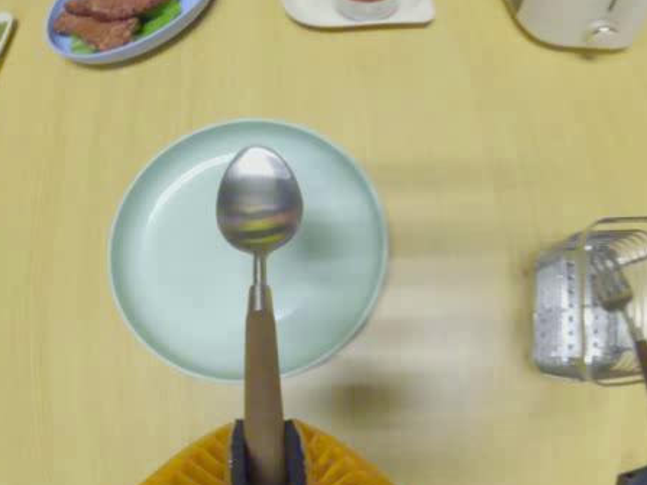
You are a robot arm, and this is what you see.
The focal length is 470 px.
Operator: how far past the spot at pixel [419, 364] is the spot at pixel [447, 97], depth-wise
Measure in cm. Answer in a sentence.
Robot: It's 4.8 centimeters farther away.
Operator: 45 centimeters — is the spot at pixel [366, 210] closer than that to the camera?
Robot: yes
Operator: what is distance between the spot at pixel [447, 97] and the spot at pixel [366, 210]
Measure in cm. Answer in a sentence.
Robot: They're about 13.5 centimeters apart.
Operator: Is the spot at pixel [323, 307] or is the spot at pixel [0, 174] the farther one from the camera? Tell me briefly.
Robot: The spot at pixel [0, 174], by depth.
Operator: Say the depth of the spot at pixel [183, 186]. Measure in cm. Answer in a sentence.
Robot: The camera is 34.7 centimeters from the spot at pixel [183, 186].
